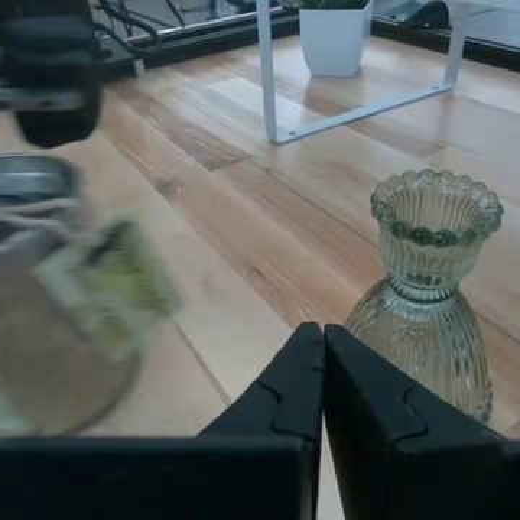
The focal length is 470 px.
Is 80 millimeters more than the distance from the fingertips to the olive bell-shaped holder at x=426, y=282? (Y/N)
Y.
